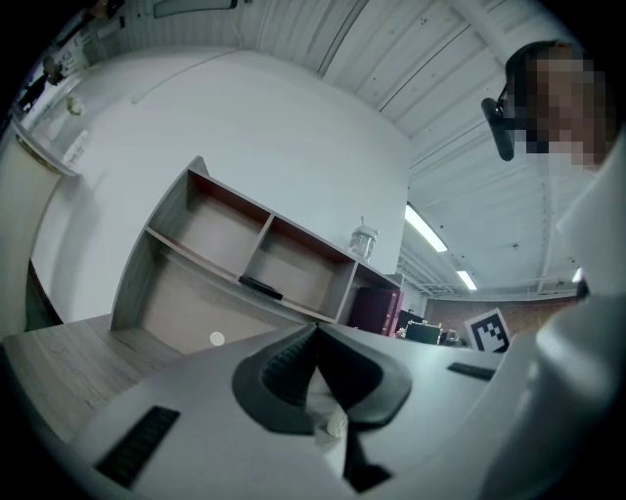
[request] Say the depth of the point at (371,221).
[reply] 71.6 centimeters
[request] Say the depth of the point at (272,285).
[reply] 49.6 centimeters
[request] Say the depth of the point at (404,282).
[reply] 416.4 centimeters
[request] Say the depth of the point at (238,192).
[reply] 38.1 centimeters
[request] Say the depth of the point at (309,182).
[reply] 61.9 centimeters
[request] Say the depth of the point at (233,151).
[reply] 51.2 centimeters
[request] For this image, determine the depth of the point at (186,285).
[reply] 38.9 centimeters
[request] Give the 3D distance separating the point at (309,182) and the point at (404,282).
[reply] 474.2 centimeters
